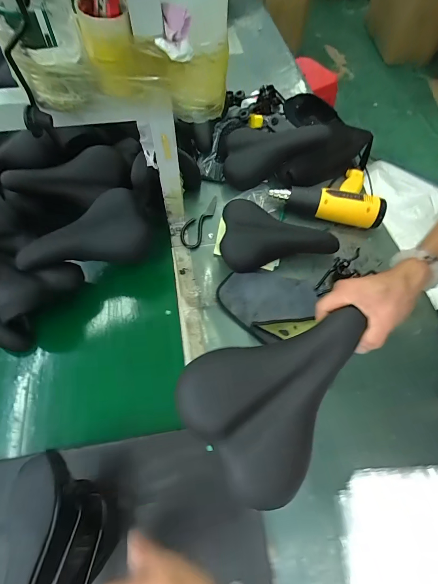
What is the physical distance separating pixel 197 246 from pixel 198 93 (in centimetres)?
30.7

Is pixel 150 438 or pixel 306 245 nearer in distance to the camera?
pixel 150 438

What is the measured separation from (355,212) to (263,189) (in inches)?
8.92

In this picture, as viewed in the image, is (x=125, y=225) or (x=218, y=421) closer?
(x=218, y=421)

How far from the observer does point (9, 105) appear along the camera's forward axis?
0.418m

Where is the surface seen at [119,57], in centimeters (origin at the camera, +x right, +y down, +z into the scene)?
(-13.1, -31.0, 39.0)

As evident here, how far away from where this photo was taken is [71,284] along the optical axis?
563 millimetres

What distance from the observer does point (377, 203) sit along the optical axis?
2.204 feet

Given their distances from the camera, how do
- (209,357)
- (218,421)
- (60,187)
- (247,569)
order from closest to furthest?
(218,421)
(209,357)
(247,569)
(60,187)

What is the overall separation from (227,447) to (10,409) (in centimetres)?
45.5

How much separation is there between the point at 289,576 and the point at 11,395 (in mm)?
536

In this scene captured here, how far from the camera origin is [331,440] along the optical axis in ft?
1.692

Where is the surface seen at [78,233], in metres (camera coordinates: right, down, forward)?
(-0.259, -0.108, 0.543)

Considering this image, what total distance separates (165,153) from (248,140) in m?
0.299

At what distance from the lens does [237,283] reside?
2.055 ft

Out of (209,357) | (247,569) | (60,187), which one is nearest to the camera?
(209,357)

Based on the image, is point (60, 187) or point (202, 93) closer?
point (202, 93)

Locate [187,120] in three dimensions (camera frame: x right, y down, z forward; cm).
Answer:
(-5.3, -28.8, 49.4)

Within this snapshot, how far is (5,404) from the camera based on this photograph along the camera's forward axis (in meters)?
0.530

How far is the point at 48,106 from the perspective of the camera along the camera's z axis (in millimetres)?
399

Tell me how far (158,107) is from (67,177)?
27.9cm

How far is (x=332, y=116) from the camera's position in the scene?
0.898 meters

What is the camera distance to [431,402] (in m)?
0.540
